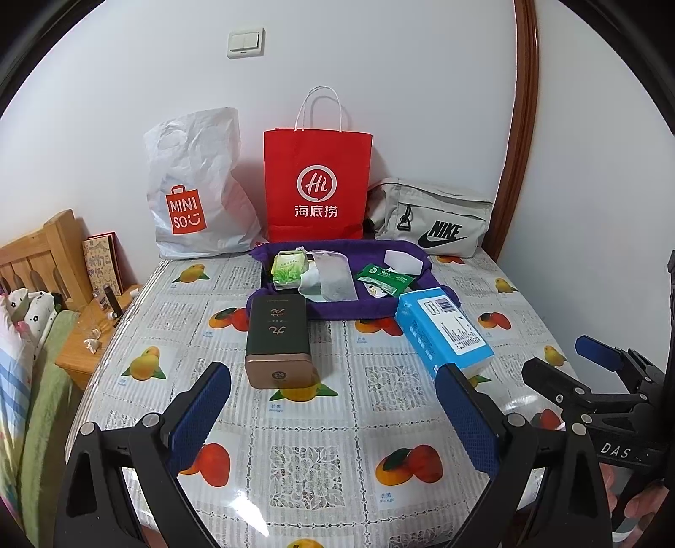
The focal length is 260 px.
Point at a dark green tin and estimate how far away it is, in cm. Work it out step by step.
Location: (279, 339)
Opposite edges: (246, 346), (309, 338)
Span in pixels = √((309 − 246)² + (346 − 338)²) = 64 px
True span ≈ 7.7 cm
Depth = focal length × true span / span in pixels = 260 × 7.7 / 64 = 31.3 cm
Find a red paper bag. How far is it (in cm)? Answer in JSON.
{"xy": [316, 186], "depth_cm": 52.7}
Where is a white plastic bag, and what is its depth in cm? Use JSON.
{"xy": [198, 186], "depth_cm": 41.6}
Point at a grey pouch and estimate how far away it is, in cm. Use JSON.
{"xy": [435, 219], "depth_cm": 57.8}
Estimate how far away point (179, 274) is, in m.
0.49
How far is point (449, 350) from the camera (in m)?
0.32
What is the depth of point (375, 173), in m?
0.64
